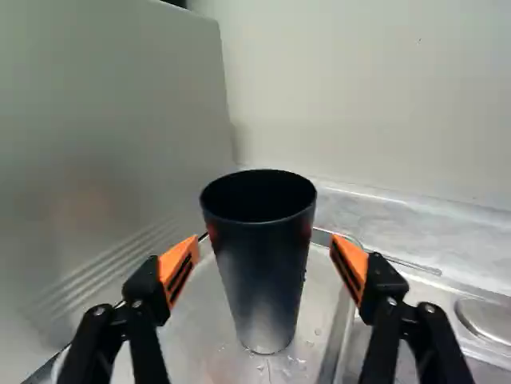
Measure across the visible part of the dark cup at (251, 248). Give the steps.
Physical size ≈ 17.3 cm
Endpoints: (240, 340), (262, 169)
Apparent size = √((262 − 240)² + (340 − 169)²) = 172 px
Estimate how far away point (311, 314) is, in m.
0.23
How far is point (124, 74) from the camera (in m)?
0.17
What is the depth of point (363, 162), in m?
0.30
